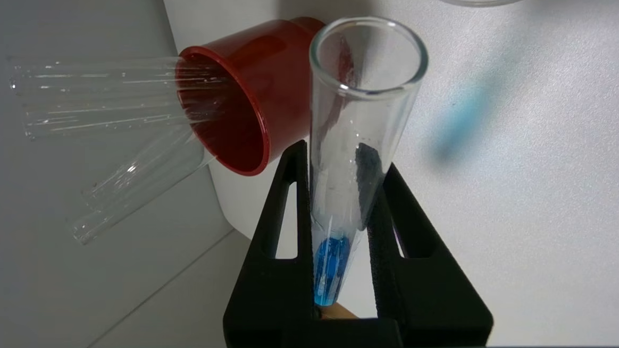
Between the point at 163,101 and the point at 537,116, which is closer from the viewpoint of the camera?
the point at 537,116

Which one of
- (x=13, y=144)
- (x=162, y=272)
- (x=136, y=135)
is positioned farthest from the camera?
(x=162, y=272)

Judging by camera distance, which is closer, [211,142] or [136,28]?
[211,142]

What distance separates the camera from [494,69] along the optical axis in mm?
176

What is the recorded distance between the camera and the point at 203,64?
0.201 m

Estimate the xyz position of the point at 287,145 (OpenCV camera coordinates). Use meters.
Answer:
(-0.013, -0.017, 0.203)

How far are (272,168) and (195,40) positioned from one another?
14.9 centimetres

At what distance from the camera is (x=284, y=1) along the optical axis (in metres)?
0.238

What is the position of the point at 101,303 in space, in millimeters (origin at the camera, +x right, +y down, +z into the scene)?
(-266, 165, 437)

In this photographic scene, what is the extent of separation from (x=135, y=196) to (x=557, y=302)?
16.60 inches

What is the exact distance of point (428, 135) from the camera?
0.730 ft

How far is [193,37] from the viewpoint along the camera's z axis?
0.332m

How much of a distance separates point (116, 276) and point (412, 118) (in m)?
0.418

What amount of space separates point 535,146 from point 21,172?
40.8 cm

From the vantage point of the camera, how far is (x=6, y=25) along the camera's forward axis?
262 millimetres

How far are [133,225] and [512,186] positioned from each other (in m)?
0.411

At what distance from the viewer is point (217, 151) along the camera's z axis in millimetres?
229

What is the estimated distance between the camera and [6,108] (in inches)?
11.14

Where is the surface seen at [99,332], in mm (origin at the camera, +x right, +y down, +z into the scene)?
(-277, 209, 453)

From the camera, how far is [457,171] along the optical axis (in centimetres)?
22.3

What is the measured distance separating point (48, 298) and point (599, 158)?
1.648ft

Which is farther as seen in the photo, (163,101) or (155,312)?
(155,312)

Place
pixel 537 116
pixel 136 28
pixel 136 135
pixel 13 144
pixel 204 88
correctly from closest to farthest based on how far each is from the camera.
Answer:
pixel 537 116 → pixel 204 88 → pixel 13 144 → pixel 136 28 → pixel 136 135
